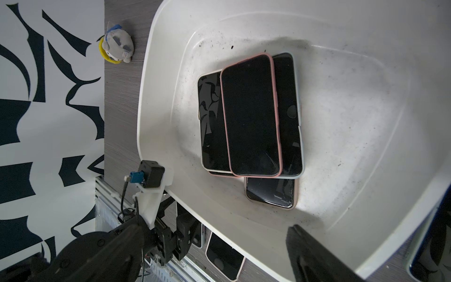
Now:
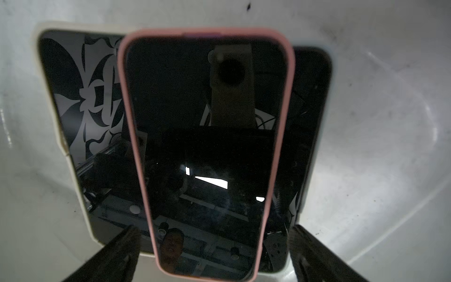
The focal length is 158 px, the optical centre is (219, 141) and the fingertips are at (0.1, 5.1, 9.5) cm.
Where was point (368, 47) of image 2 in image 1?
[319, 43]
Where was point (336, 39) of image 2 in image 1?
[299, 46]
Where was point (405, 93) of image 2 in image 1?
[356, 58]
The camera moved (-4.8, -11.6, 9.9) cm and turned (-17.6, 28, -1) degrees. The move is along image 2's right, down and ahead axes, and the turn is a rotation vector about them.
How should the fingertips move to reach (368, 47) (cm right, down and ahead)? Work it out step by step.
Match in image 1: (319, 43)
Lens distortion: small
With the camera's turn undone = (319, 43) rotated by (17.6, -28, 1) degrees = (245, -12)
Disparity in x = 245 - 368 = -123 px
Pixels from centre = 245 - 219 = 26 px
Depth = (focal length * move right - pixels from centre * move ahead) / disparity = (158 * (-4.8) - 26 * 9.9) / (-123) = (-758.4 - 257.4) / (-123) = -1015.8 / (-123) = 8.3 cm
Right of the camera: about 7.8 cm
Down from the camera: about -4.6 cm
Offset = (right, down, depth) - fingertips = (7.8, -4.6, 8.3) - (0.1, 5.1, 9.5) = (7.7, -9.7, -1.2) cm
If I closed now, would that point be between the fingertips? no
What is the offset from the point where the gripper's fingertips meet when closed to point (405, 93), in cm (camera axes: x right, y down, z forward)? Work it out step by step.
Match in image 1: (356, 58)
Lens distortion: small
With the camera's turn undone = (356, 58) rotated by (17.6, -28, 1) degrees = (270, 19)
Disparity in x = 270 - 405 = -135 px
Pixels from centre = 270 - 219 = 51 px
Depth = (focal length * move right - pixels from centre * move ahead) / disparity = (158 * (-4.8) - 51 * 9.9) / (-135) = (-758.4 - 504.9) / (-135) = -1263.3 / (-135) = 9.4 cm
Right of the camera: about 11.1 cm
Down from the camera: about -2.6 cm
Offset = (right, down, depth) - fingertips = (11.1, -2.6, 9.4) - (0.1, 5.1, 9.5) = (11.0, -7.7, -0.1) cm
If I closed now, would that point be between the fingertips? no
